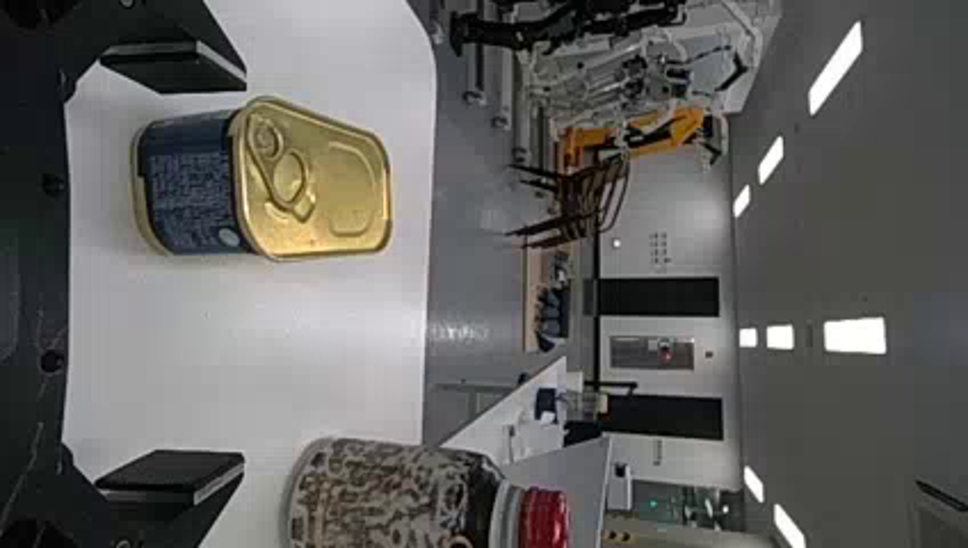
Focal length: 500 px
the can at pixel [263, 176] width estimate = 5.1 cm
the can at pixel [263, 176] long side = 10.2 cm
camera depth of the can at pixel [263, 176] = 16.4 cm
